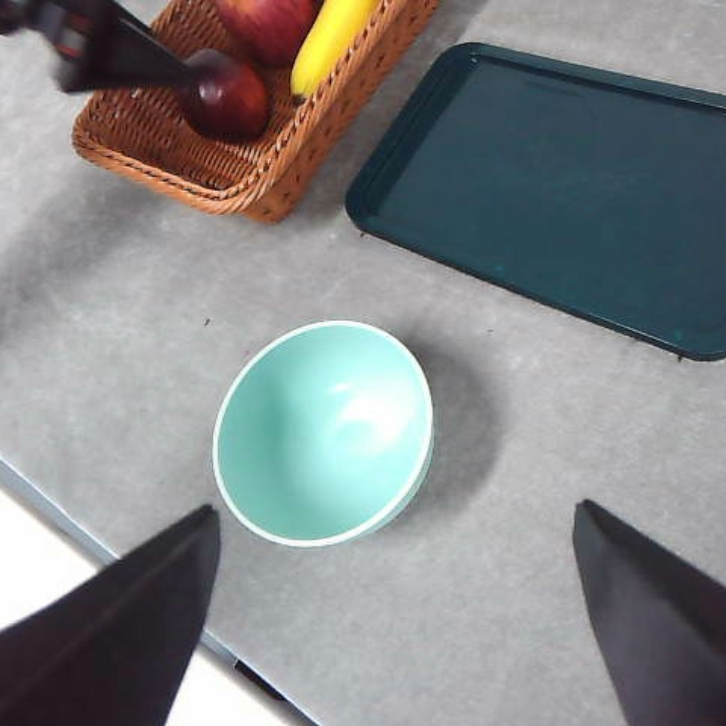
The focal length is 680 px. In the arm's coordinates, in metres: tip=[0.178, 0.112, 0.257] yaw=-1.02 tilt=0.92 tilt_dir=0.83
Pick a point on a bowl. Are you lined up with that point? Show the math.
Bowl: at (325, 433)
Where the gripper would land, going straight down: (565, 656)
Error right in the picture ≈ -0.121 m
Error up in the picture ≈ 0.118 m
Picture right, in the arm's axes = (cos(yaw), sin(yaw)) = (cos(-1.02), sin(-1.02)) = (0.523, -0.852)
Picture up, in the arm's axes = (-sin(yaw), cos(yaw)) = (0.852, 0.523)
Move = error right × picture right + error up × picture up = -0.121 × (0.523, -0.852) + 0.118 × (0.852, 0.523) = (0.037, 0.165) m
Goal = tip + move = (0.178, 0.112) + (0.037, 0.165) = (0.215, 0.277) m
Distance to move = √(0.037² + 0.165²) = 0.169 m
Lined up (within 0.02 m)? 0.169 ≥ 0.02, so no
